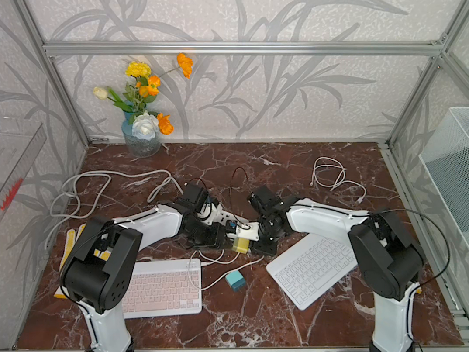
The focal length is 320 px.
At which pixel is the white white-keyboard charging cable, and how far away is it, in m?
(327, 173), 1.142 m
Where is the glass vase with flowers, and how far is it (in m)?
(142, 128), 0.899 m
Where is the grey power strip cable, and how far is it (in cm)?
(139, 169), 114.9 cm
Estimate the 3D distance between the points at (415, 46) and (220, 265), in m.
0.87
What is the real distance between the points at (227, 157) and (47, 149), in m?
0.60
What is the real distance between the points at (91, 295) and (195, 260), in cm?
45.8
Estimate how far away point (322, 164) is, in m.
1.17
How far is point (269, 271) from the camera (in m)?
0.91
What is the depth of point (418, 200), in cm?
111.8
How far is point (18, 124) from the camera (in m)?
0.88
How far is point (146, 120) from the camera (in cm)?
89.4
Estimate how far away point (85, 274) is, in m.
0.50
